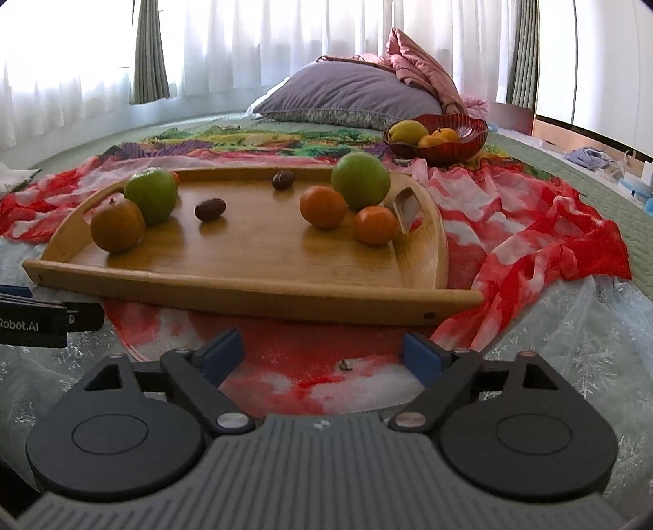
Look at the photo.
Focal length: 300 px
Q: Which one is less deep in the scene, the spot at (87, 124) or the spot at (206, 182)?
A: spot at (206, 182)
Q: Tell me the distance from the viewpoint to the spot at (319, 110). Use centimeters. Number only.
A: 92.5
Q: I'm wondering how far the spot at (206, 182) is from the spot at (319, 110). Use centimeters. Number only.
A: 69.2
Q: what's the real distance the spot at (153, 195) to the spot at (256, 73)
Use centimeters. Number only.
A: 157.6
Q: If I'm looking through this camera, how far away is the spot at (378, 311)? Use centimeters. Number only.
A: 16.5
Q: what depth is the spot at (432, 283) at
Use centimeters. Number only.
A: 17.5
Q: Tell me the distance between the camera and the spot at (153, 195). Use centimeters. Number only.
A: 25.4
